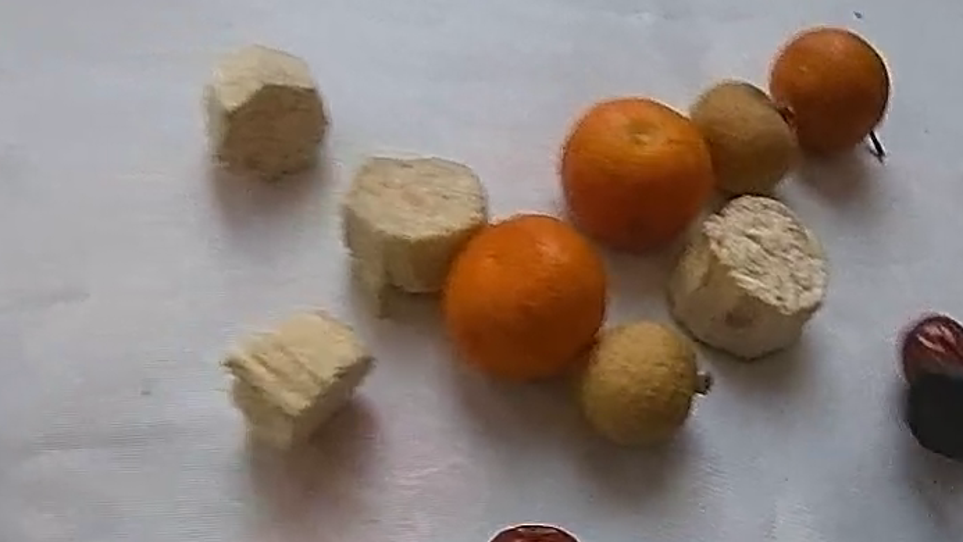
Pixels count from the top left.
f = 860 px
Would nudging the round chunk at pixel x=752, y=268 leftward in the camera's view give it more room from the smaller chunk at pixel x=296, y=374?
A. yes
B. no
B.
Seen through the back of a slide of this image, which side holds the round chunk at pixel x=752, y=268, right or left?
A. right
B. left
B.
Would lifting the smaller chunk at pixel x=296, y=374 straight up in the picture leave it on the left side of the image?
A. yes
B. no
A.
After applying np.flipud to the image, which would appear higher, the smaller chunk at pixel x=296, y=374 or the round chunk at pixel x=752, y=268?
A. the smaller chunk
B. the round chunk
A.
